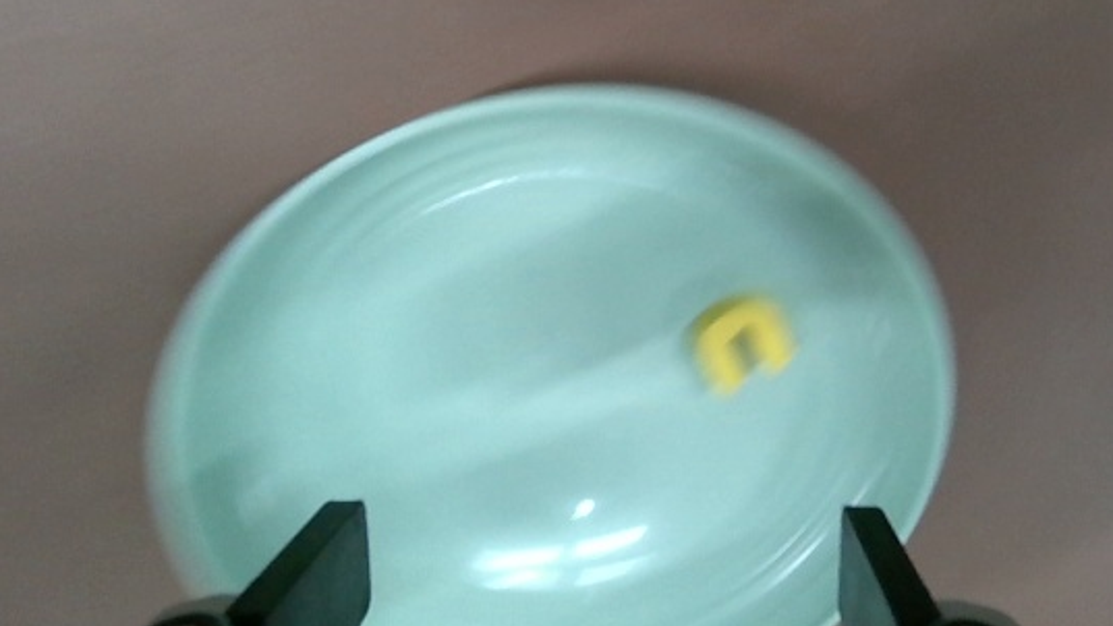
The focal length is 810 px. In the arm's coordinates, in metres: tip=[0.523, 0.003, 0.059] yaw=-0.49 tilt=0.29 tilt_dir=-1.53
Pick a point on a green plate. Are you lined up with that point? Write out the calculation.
Green plate: at (606, 336)
Going straight down, the gripper lands at: (589, 373)
Error right in the picture ≈ 0.005 m
Error up in the picture ≈ 0.012 m
Picture right, in the arm's axes = (cos(yaw), sin(yaw)) = (cos(-0.49), sin(-0.49)) = (0.882, -0.471)
Picture up, in the arm's axes = (-sin(yaw), cos(yaw)) = (0.471, 0.882)
Move = error right * picture right + error up * picture up = 0.005 * (0.882, -0.471) + 0.012 * (0.471, 0.882) = (0.010, 0.008) m
Goal = tip + move = (0.523, 0.003) + (0.010, 0.008) = (0.533, 0.011) m
Distance to move = sqrt(0.010^2 + 0.008^2) = 0.013 m
Lined up (within 0.02 m)? 0.013 < 0.02, so yes
